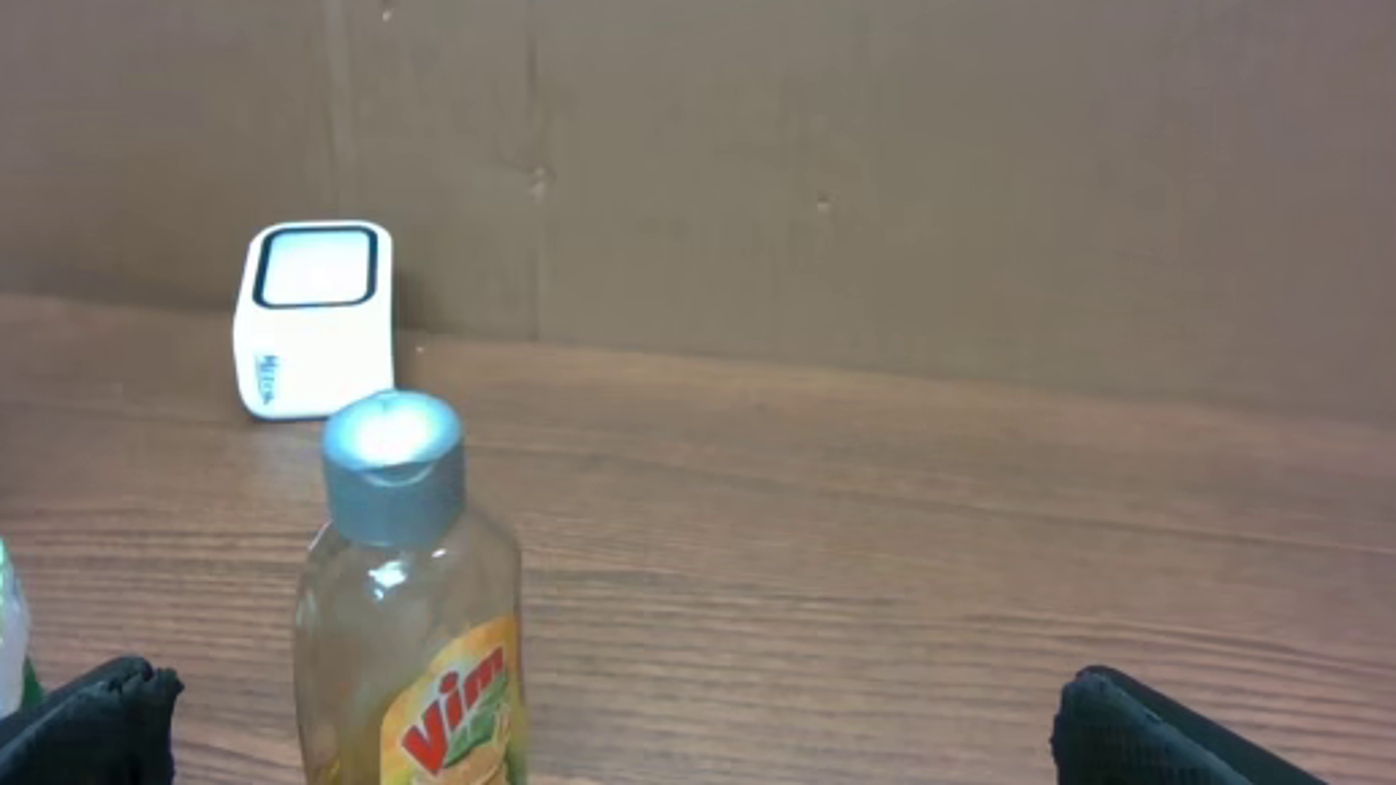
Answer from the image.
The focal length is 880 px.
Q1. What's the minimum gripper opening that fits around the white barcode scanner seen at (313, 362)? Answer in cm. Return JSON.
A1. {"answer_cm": 8.8}

